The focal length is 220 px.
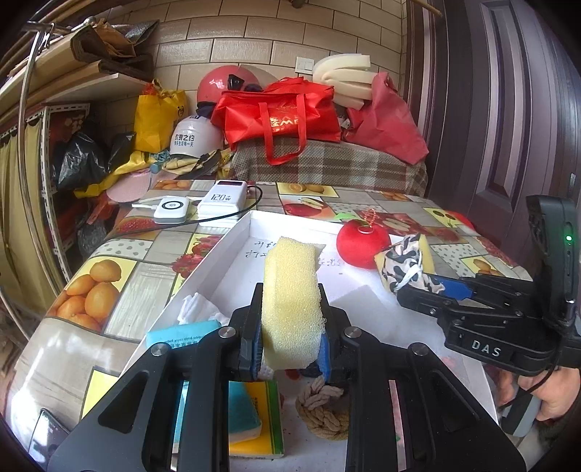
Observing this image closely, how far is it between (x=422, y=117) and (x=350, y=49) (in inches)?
19.43

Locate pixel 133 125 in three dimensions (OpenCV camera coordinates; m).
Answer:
(-0.727, -0.526, 0.768)

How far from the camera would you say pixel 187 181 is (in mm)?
528

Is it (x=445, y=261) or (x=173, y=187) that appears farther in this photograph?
(x=173, y=187)

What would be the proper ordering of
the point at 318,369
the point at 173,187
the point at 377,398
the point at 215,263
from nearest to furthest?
1. the point at 377,398
2. the point at 318,369
3. the point at 215,263
4. the point at 173,187

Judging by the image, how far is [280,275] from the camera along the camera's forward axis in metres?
0.098

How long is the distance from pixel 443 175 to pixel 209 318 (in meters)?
0.979

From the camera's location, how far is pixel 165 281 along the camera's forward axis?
0.721 feet

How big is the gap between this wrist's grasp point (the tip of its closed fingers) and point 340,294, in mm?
124

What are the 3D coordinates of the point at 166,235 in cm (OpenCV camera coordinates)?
(-18.1, -0.3, 30.1)

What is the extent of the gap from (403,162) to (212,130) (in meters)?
0.691

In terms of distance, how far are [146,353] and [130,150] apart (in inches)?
34.06

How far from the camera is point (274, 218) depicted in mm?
315

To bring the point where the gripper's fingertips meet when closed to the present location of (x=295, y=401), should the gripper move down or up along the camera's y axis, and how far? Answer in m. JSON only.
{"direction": "down", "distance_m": 0.070}

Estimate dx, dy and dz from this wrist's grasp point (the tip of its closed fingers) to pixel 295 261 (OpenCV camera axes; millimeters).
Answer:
(4, -24, -25)

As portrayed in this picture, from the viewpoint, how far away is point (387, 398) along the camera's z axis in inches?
1.75

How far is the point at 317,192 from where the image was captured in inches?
22.37

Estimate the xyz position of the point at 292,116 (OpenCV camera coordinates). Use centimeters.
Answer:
(1.4, -36.7, 60.6)

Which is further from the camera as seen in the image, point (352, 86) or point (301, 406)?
point (352, 86)

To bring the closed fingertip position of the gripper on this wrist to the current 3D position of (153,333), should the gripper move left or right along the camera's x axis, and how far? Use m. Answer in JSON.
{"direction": "left", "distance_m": 0.078}

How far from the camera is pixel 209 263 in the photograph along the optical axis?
0.210 meters

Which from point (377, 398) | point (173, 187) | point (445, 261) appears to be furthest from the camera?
point (173, 187)

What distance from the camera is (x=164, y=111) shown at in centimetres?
61.2

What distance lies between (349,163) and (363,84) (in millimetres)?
328

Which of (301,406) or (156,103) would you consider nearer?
(301,406)

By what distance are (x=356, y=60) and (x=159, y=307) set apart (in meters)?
0.892

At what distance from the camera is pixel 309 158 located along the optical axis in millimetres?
693
